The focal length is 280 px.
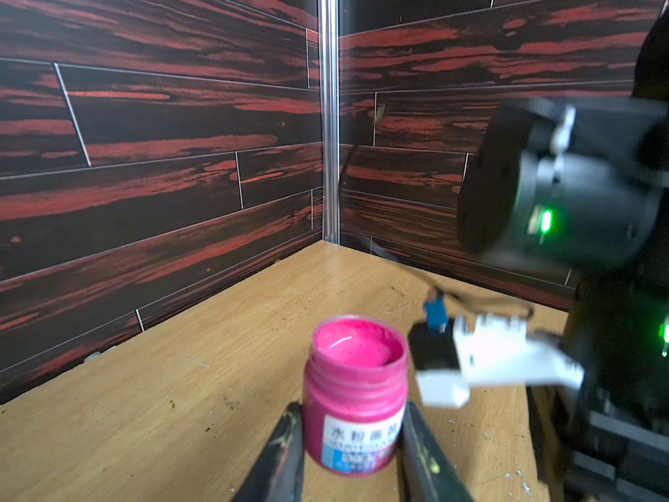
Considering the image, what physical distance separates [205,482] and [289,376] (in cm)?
14.4

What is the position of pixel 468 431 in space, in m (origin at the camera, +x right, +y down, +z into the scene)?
(0.160, 0.201, 0.325)

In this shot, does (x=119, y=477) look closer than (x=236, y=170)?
Yes

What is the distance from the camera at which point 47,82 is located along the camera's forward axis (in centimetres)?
34.1

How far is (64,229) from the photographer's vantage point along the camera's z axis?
385 mm

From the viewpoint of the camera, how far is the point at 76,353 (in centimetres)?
43.4

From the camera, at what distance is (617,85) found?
41.0cm

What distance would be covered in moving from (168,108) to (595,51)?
661 millimetres

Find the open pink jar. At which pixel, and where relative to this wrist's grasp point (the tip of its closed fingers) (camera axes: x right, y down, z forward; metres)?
(355, 391), offset (0.001, -0.018, -0.024)

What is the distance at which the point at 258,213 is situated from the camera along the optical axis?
639 millimetres

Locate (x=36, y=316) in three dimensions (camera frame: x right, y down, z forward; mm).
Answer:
(-393, 81, 386)

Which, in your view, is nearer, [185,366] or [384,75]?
[185,366]

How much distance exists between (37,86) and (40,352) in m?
0.32

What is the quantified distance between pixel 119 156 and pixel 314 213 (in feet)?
1.53

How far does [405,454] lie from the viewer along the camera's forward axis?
2.96 inches

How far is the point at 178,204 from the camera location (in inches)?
19.51

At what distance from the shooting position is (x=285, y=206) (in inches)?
27.67

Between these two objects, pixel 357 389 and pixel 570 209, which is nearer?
pixel 357 389
